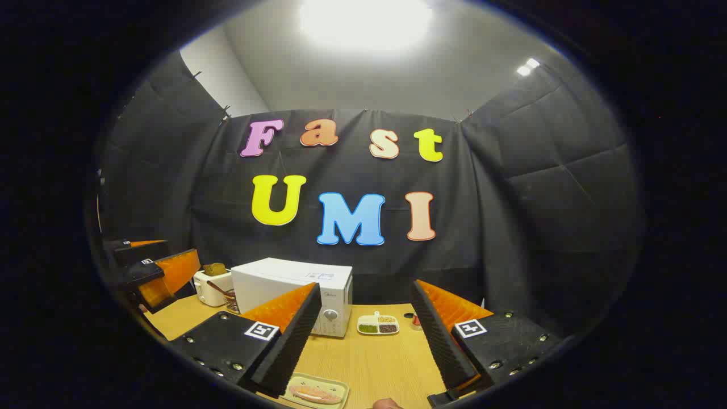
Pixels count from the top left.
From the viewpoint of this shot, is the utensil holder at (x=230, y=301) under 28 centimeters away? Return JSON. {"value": false}
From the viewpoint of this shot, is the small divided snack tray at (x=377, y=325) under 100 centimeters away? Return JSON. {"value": true}
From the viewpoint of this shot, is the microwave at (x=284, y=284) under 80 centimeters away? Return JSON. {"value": true}
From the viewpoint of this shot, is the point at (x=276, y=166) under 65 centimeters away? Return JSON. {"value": false}
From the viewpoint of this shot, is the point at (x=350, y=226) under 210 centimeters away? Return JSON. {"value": true}
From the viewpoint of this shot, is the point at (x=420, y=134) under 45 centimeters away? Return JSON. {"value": false}
